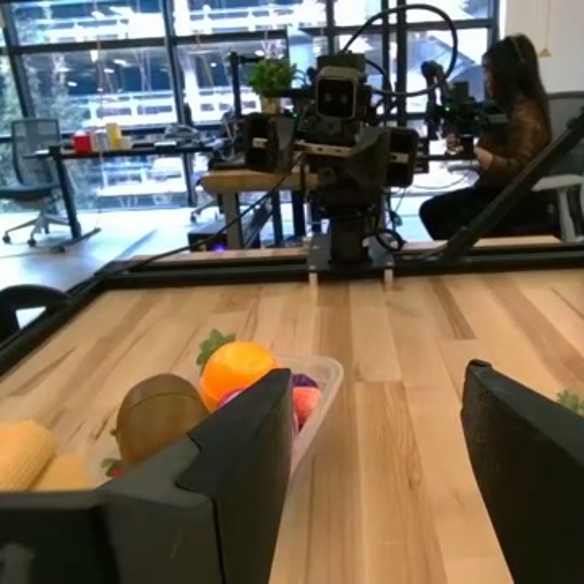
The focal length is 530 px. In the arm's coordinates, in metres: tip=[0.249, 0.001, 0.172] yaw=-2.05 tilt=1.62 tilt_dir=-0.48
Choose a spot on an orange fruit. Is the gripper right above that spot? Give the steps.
Orange fruit: at (242, 362)
Where the gripper would land: below the image
Error right in the image ≈ -0.069 m
Error up in the image ≈ 0.218 m
Image right, in the arm's axes = (cos(yaw), sin(yaw)) = (cos(-2.05), sin(-2.05)) = (-0.461, -0.887)
Image up, in the arm's axes = (-sin(yaw), cos(yaw)) = (0.887, -0.461)
Move = error right × image right + error up × image up = -0.069 × (-0.461, -0.887) + 0.218 × (0.887, -0.461) = (0.225, -0.039) m
New position = tip + move = (0.249, 0.001) + (0.225, -0.039) = (0.474, -0.038) m
Length of the move = √(0.225² + (-0.039)²) = 0.228 m
Lined up (within 0.02 m)? 0.228 ≥ 0.02, so no
